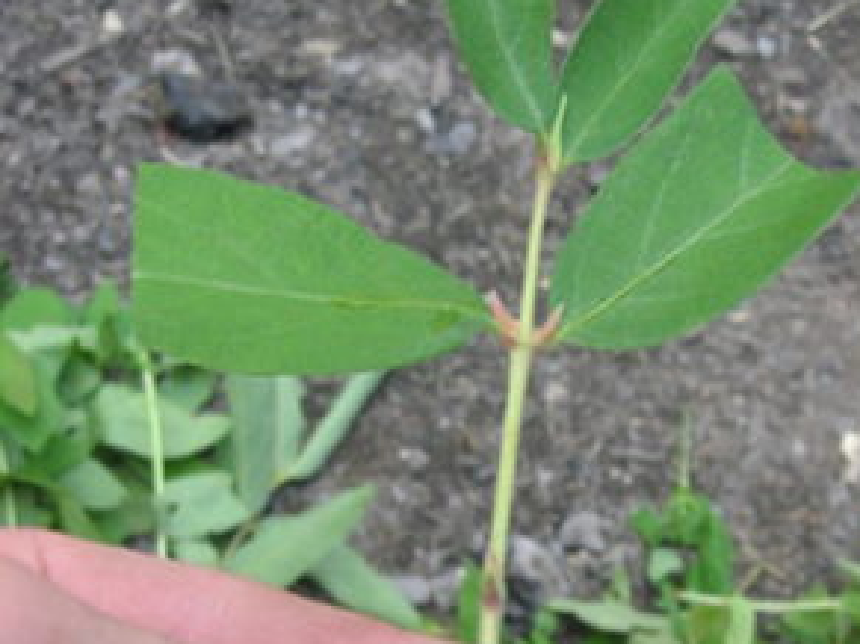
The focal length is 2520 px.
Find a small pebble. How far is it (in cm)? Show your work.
Location: (202, 107)
Edges: (161, 87), (249, 122)
Apparent size = sqrt((249 - 161)^2 + (122 - 87)^2) = 95 px
Physical size ≈ 3.9 cm
Distance = focal length * physical size / apparent size = 2520 * 3.9 / 95 = 103.5 cm
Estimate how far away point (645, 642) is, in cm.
91.3
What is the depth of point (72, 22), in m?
1.07
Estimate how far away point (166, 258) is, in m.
0.62
